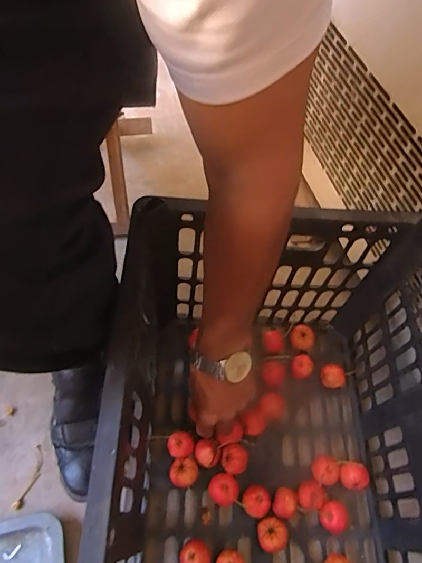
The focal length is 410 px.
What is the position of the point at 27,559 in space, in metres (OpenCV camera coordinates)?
(-0.211, 0.319, 0.469)

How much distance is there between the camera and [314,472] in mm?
507

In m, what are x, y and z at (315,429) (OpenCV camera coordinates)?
(0.142, 0.199, 0.551)

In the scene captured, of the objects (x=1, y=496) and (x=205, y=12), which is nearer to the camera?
(x=205, y=12)

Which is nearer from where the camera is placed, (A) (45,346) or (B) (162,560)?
(A) (45,346)

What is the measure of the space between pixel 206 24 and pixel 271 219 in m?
0.136

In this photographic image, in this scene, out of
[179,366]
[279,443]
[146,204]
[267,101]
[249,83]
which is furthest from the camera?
[179,366]

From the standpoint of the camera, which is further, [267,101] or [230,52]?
[267,101]

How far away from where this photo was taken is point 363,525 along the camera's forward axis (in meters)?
0.499

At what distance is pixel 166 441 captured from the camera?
0.517m

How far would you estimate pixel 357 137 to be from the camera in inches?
21.31

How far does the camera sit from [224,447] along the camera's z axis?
51.6 centimetres

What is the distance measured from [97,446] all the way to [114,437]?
0.040ft

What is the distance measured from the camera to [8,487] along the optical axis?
1.648ft

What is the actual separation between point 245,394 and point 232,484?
0.117 meters

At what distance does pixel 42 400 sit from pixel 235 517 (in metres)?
0.296

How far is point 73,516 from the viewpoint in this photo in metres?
0.499

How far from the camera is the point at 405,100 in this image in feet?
1.467

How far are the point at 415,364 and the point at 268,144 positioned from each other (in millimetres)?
311

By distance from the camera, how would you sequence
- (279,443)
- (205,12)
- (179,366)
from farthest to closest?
(179,366) → (279,443) → (205,12)

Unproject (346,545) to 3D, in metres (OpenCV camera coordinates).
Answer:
(0.161, 0.314, 0.486)

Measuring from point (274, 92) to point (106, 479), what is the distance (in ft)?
0.887

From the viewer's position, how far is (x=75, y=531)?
1.616ft
